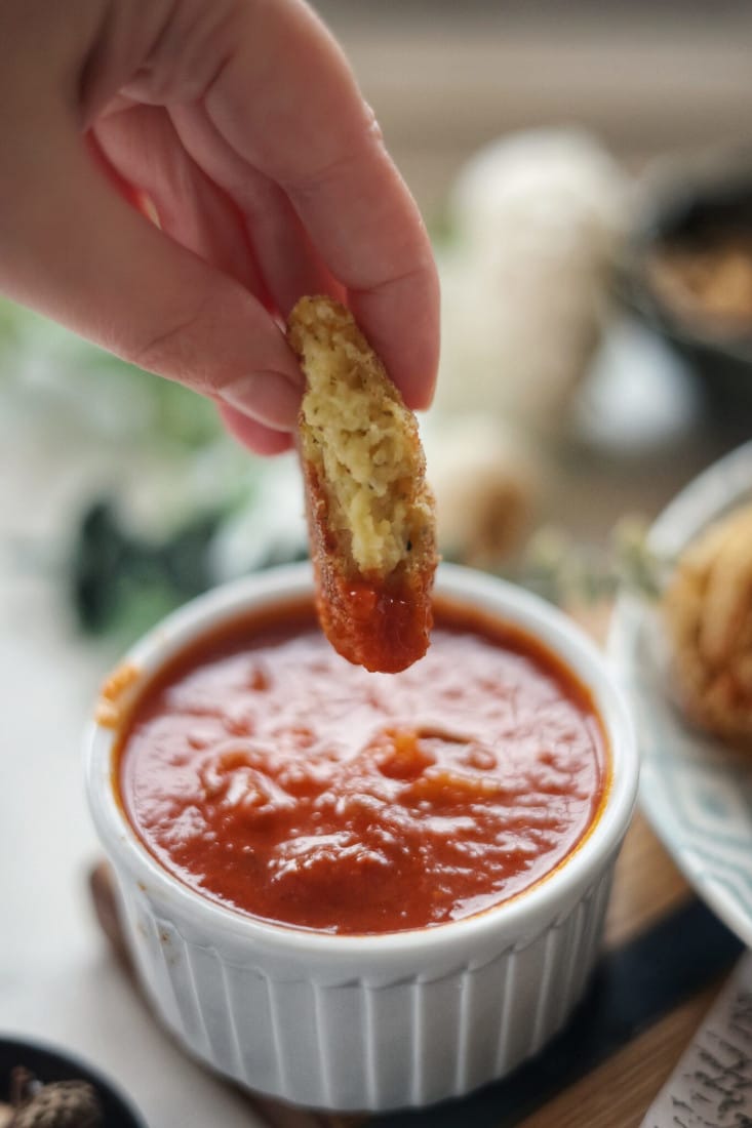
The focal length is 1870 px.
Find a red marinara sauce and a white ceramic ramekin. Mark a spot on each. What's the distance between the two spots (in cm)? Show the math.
Red marinara sauce: at (363, 771), depth ≈ 29.4 cm
White ceramic ramekin: at (370, 980), depth ≈ 27.1 cm
Gap in the image plane ≈ 2.8 cm
Depth gap = 29.4 - 27.1 = 2.3 cm
Distance = √(gap in the image plane² + depth gap²) = √(2.8² + 2.3²) = 3.6 cm
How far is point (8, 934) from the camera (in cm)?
34.2
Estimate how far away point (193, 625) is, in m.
0.325
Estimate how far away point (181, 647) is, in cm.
32.3
